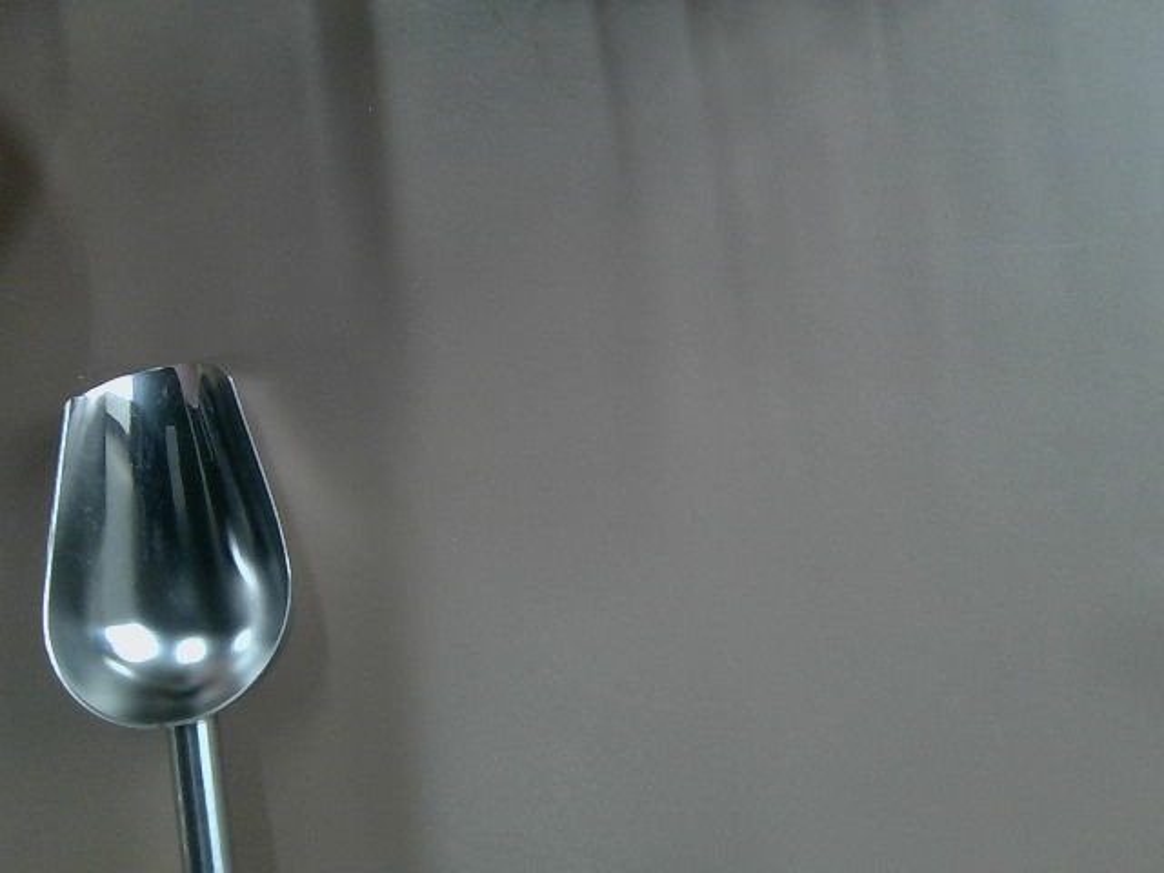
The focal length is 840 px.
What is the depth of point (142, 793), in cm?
37.0
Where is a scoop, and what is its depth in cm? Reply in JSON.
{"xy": [168, 581], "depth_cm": 34.4}
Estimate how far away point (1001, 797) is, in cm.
38.2
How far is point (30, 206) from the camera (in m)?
0.370
